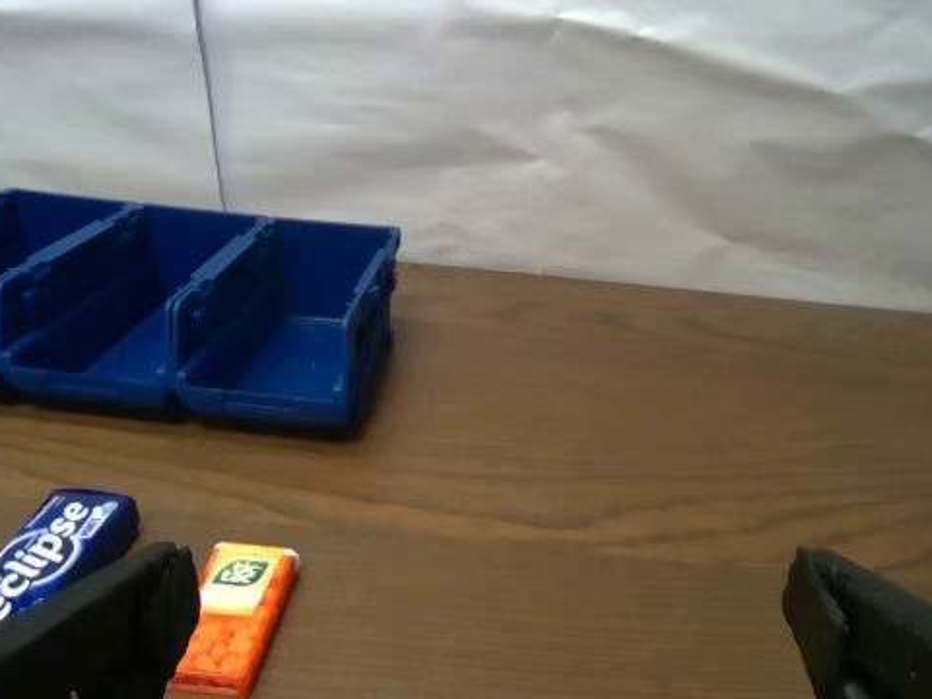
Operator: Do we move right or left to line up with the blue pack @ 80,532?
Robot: For the blue pack @ 80,532, it's left.
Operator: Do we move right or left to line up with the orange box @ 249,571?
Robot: For the orange box @ 249,571, it's left.
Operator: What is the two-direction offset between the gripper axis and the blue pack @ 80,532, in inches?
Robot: In the tool frame, pointing the fingers straight at the blue pack @ 80,532 calls for a shift of 7.2 inches to the left and 4.8 inches down.
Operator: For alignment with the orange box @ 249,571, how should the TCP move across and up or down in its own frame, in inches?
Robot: The gripper should go 4.3 inches to the left and 5.4 inches down.
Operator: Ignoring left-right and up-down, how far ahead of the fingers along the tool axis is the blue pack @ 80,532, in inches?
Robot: About 5.0 inches, forward only.
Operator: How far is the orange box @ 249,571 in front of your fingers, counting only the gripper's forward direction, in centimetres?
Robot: 12.1 centimetres ahead.
